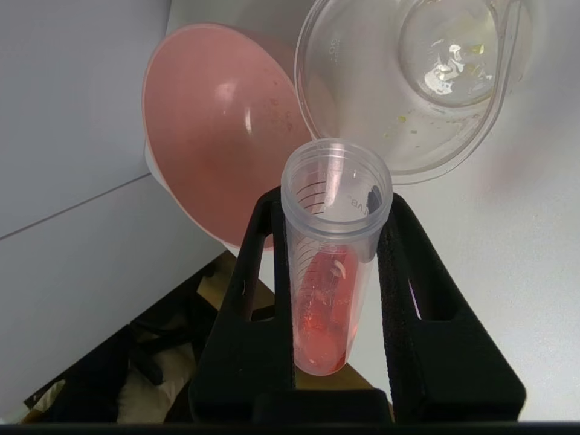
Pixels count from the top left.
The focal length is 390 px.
Checking: how far is the red-pigment test tube located at <329, 265> from my camera right now? (in inches)
Answer:
Approximately 4.5 in.
Distance to the spot at <538, 135> exceeds distance to the spot at <484, 348> by how much? (in inches)
Answer:
It's 5.7 in deeper.
Is the spot at <444, 23> less than 20 in from the camera?
Answer:
Yes.
Not the pixel distance, the real one: how far is the spot at <484, 348> from the red-pigment test tube located at <329, 265>? (in inches)
Answer:
I get 2.0 in.
What's the depth to the spot at <473, 61>? (in inches)
Answer:
8.4 in or so.
What is the direct line distance between the spot at <473, 61> and the spot at <356, 120>? (in inches)
Answer:
Just about 3.3 in.
What's the difference between how far the spot at <135, 165> is and how far the spot at <356, 120> is from the camera? (in inches)
Answer:
I'd say 6.3 in.
